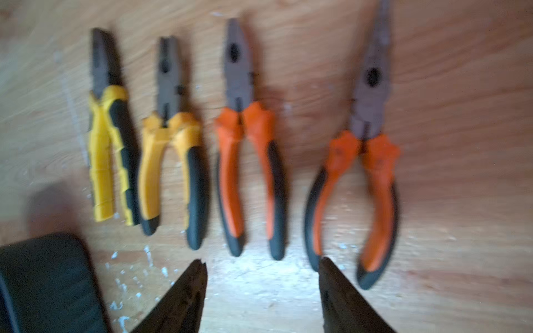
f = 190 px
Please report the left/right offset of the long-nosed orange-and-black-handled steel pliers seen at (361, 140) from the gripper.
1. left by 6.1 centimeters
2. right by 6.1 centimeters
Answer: 2. right by 6.1 centimeters
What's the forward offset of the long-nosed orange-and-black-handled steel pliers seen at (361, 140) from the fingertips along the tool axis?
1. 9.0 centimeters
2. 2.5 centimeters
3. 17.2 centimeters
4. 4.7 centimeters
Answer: 4. 4.7 centimeters
